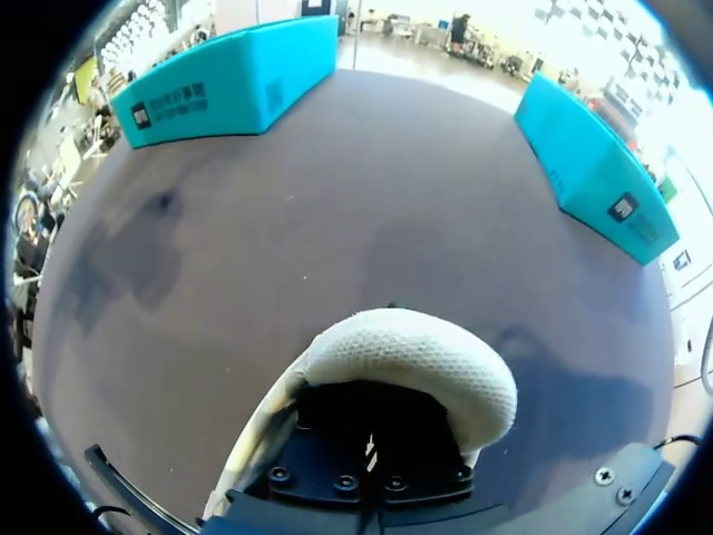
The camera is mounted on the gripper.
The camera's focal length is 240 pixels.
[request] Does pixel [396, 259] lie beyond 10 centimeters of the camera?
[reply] yes
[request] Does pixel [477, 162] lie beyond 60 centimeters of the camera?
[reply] no
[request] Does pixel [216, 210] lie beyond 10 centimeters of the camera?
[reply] yes
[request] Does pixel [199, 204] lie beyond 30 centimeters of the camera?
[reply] no
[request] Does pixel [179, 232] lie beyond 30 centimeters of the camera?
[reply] no
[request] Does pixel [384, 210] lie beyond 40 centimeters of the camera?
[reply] no
